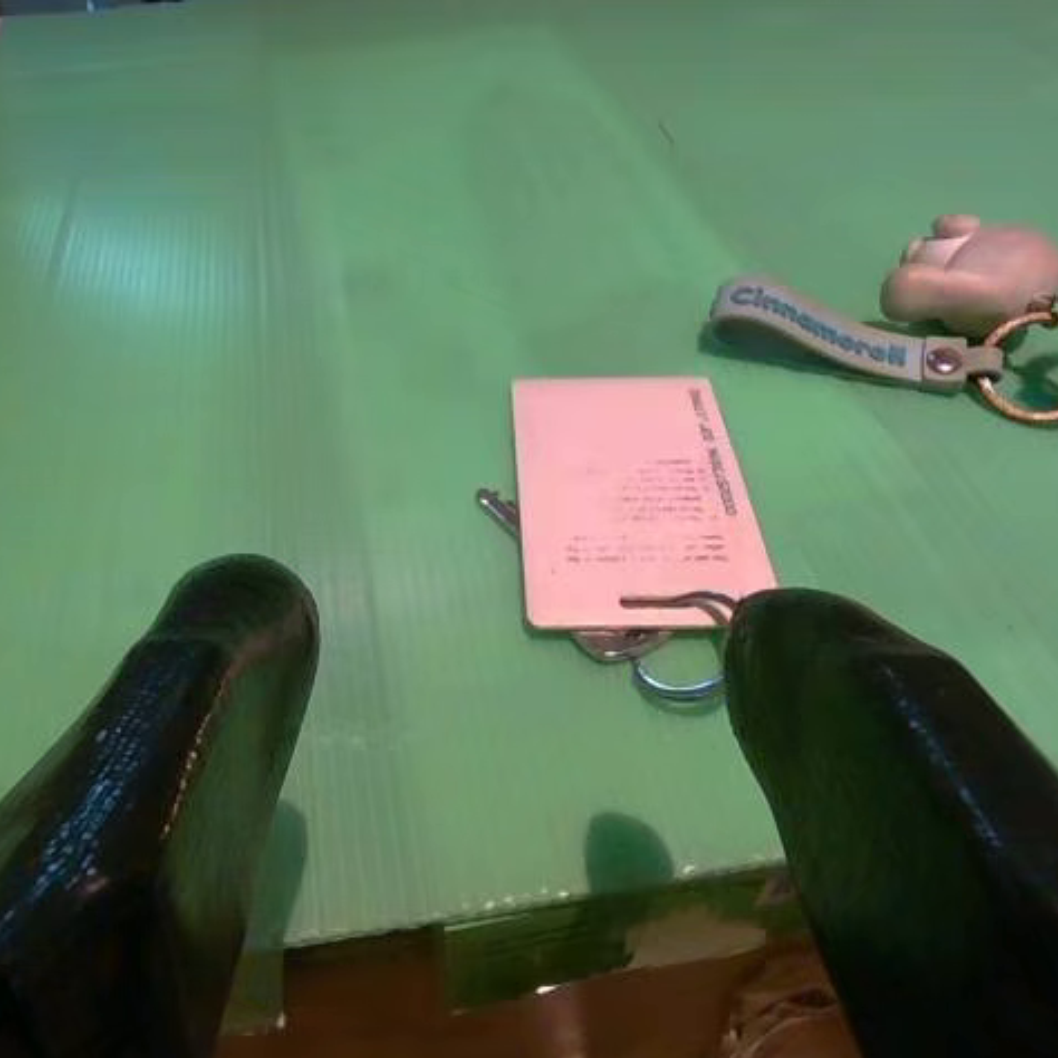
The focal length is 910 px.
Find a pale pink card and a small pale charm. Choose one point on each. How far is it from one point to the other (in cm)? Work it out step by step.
Pale pink card: at (637, 498), depth ≈ 19.7 cm
Small pale charm: at (972, 268), depth ≈ 23.0 cm
Offset in the image plane ≈ 11.0 cm
Depth offset = 23.0 - 19.7 = 3.3 cm
Straight-line distance = √(offset in the image plane² + depth offset²) = √(11.0² + 3.3²) = 11.5 cm
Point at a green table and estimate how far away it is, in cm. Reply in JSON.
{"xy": [132, 291], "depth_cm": 26.2}
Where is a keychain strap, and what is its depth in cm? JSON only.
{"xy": [820, 333], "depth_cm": 23.0}
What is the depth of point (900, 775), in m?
0.067
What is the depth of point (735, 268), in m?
0.270
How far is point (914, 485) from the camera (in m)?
0.208
